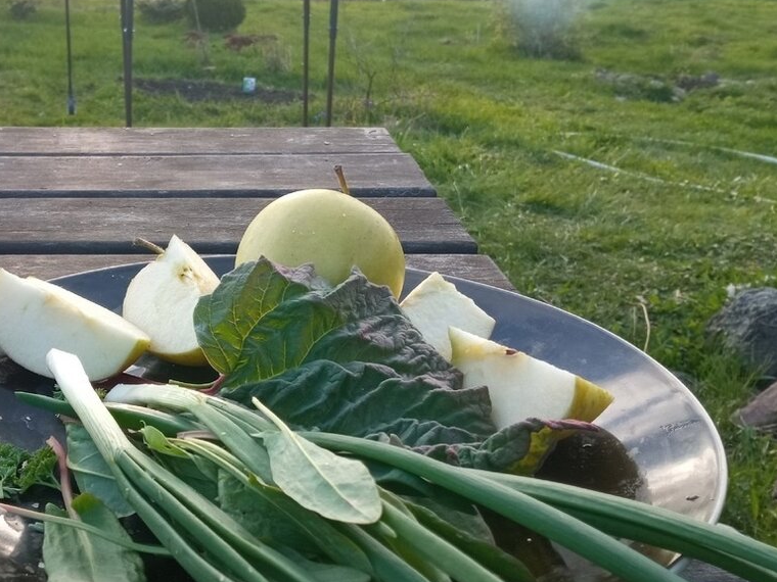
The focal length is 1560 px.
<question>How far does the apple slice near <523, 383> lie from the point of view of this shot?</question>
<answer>approx. 23.2 in</answer>
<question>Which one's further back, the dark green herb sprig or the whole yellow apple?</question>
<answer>the whole yellow apple</answer>
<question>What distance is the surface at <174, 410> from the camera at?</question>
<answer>approx. 22.1 in</answer>
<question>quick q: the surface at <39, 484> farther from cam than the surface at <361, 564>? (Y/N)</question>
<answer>Y</answer>
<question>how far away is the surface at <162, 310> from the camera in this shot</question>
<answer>approx. 26.7 in</answer>
